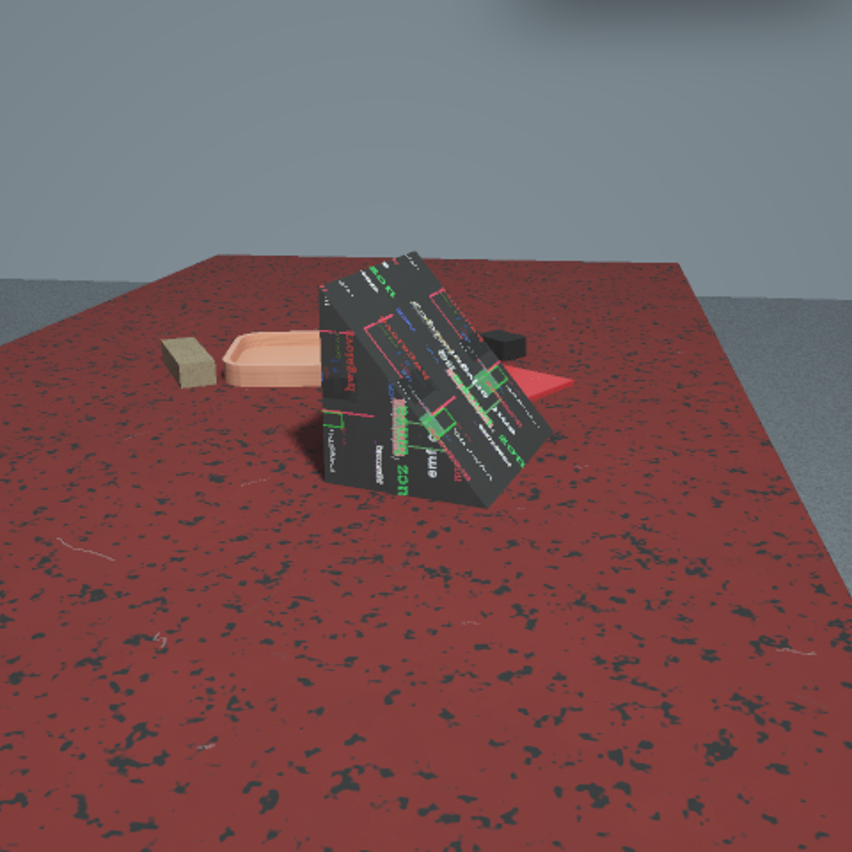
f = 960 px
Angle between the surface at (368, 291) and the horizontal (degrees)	49 degrees
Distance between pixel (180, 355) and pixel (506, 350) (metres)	0.219 m
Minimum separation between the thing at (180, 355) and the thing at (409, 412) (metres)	0.142 m
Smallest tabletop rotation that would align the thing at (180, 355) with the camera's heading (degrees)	24 degrees
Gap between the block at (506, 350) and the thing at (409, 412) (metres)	0.129 m
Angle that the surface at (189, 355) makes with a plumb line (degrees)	89 degrees
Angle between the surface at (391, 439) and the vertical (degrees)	0 degrees
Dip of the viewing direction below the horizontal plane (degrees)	19 degrees
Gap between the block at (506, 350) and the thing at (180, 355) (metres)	0.185 m
